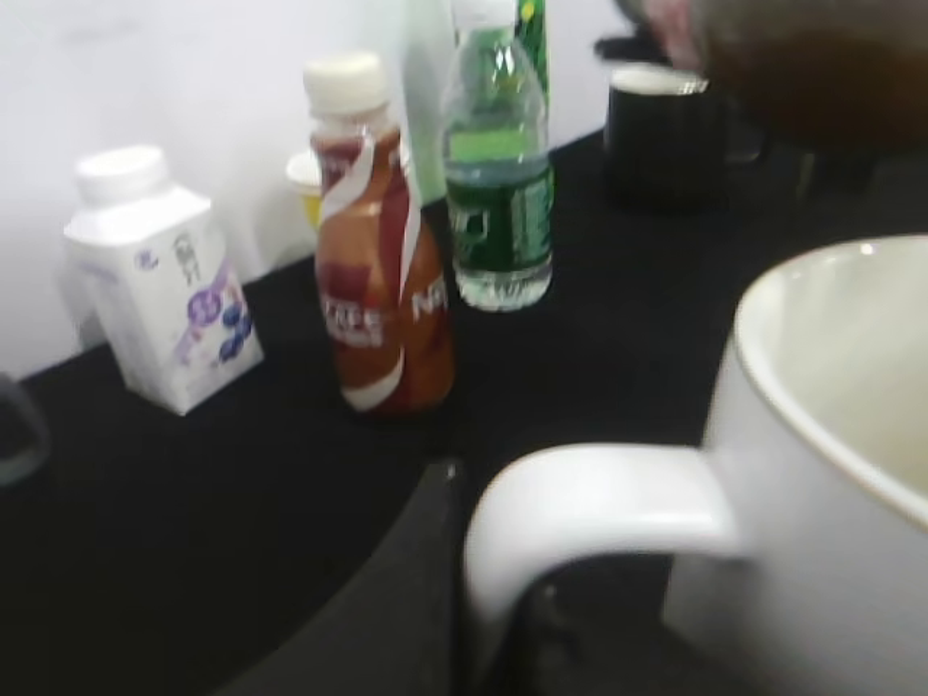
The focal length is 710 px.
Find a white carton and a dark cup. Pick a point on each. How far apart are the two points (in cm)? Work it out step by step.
White carton: at (160, 283), depth ~ 32.8 cm
Dark cup: at (660, 138), depth ~ 49.6 cm
Offset in the image plane ~ 29.6 cm
Depth offset = 49.6 - 32.8 = 16.8 cm
Straight-line distance = sqrt(offset in the image plane**2 + depth offset**2) = sqrt(29.6**2 + 16.8**2) = 34.0 cm
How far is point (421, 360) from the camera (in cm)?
31.7
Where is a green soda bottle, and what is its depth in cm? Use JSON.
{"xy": [498, 189], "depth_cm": 37.5}
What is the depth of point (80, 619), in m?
0.25
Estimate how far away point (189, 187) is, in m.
0.43
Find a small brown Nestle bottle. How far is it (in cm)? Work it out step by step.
Position in the image: (374, 276)
Edges: (348, 55), (399, 414)
Size in the image = sqrt((399 - 348)**2 + (414 - 55)**2) = 363 px
Actual size ~ 15.3 cm
Depth = focal length * actual size / size in the image = 710 * 15.3 / 363 = 29.9 cm
